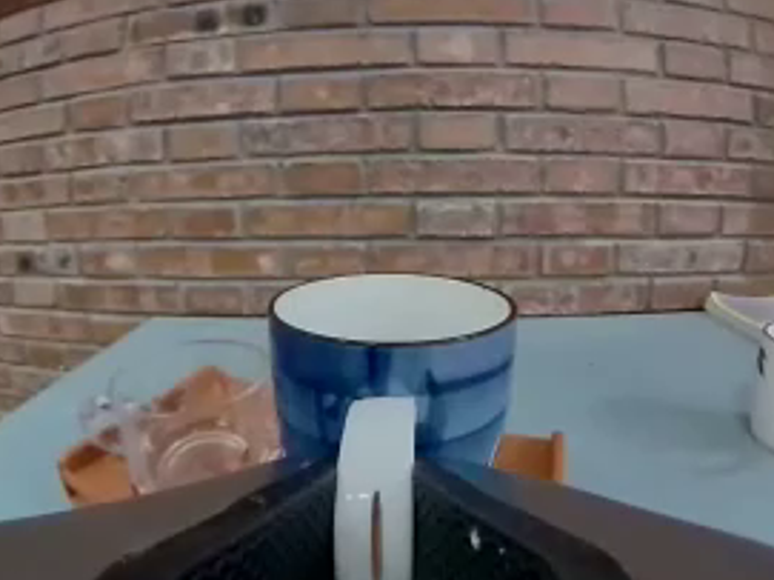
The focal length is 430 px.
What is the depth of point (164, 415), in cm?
22.4
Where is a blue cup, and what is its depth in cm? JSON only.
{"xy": [461, 361], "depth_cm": 11.1}
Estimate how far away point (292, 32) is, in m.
0.549
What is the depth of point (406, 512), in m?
0.093
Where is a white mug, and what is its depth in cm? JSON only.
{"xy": [372, 524], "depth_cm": 9.2}
